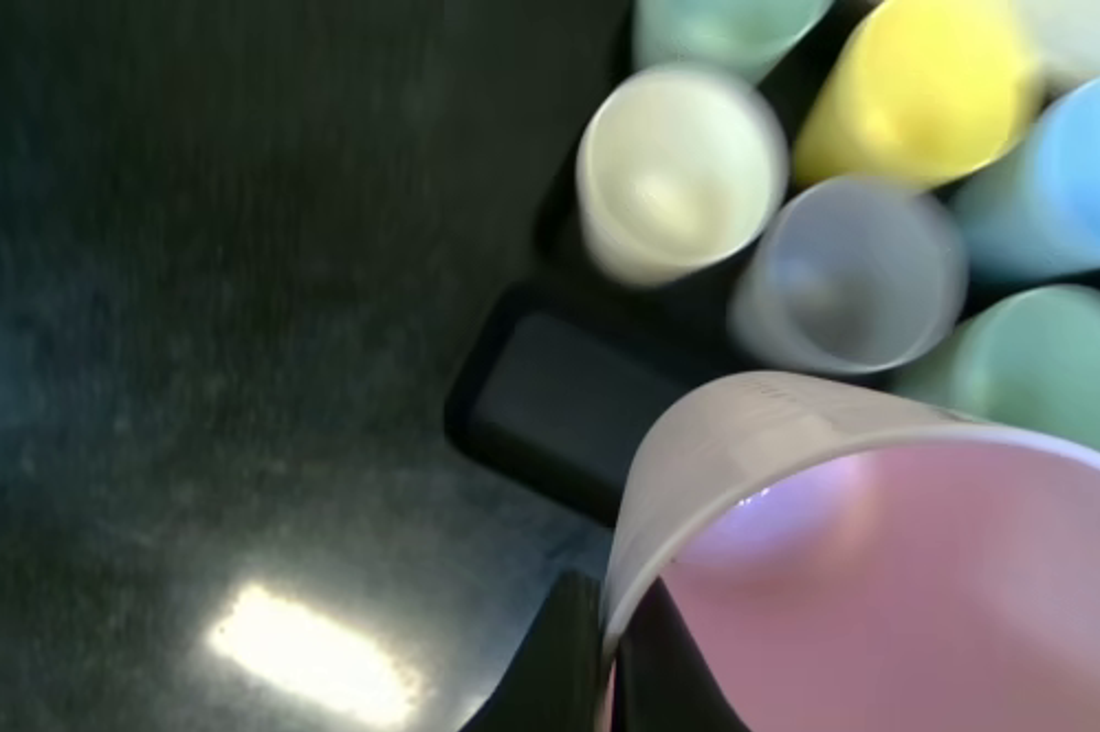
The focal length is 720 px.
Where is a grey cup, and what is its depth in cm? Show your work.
Position in the image: (848, 269)
Edges: (755, 253), (958, 312)
Apparent size = √((958 - 755)² + (312 - 253)²) = 211 px
Actual size ≈ 7.9 cm
Depth = focal length · actual size / apparent size = 720 · 7.9 / 211 = 27.0 cm
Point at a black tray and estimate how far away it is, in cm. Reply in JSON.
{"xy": [540, 407], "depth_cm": 33.9}
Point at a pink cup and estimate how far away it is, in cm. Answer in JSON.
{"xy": [938, 594], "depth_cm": 12.7}
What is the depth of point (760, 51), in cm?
27.2
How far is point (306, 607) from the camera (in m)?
0.323
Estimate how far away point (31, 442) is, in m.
0.319
